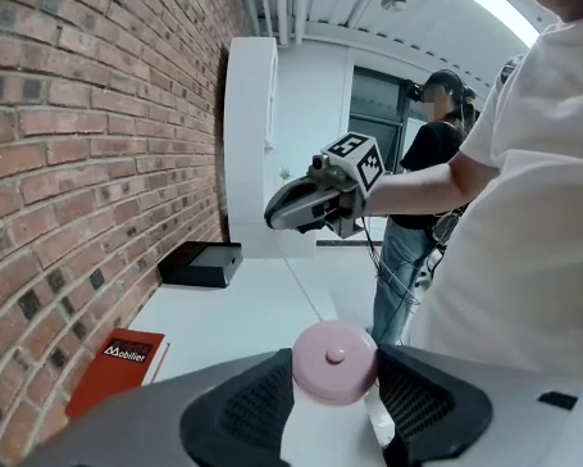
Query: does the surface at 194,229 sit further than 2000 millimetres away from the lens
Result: No.
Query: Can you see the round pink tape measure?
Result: Yes.
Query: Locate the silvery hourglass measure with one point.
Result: Not in view.
